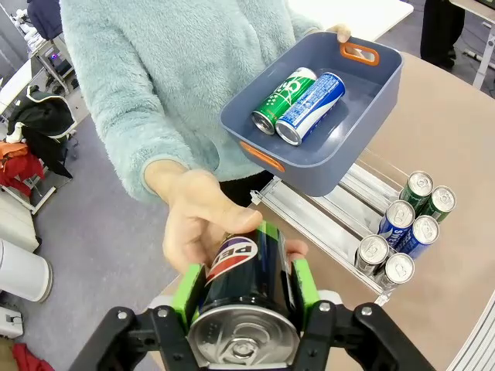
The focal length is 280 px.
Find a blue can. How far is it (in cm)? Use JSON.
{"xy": [306, 112], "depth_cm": 40.4}
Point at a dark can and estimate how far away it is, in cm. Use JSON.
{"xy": [243, 326], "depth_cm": 10.0}
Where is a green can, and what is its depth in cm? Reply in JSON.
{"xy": [296, 84], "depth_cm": 43.8}
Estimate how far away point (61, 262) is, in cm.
181.6
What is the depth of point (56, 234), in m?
1.971
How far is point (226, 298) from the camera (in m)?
0.104
